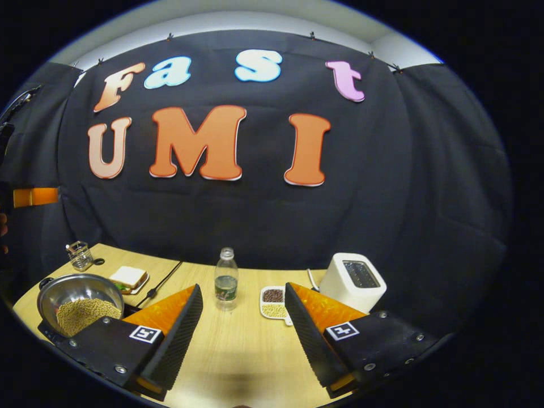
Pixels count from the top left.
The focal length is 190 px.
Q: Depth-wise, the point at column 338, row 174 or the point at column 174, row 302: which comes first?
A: The point at column 174, row 302.
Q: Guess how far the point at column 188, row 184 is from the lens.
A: ~59.7 cm.
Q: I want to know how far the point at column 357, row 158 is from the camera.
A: ~56.9 cm.
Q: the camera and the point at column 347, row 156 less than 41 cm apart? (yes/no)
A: No.
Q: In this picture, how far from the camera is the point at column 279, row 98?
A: ~49.5 cm.
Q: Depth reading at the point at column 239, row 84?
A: ~47.8 cm.
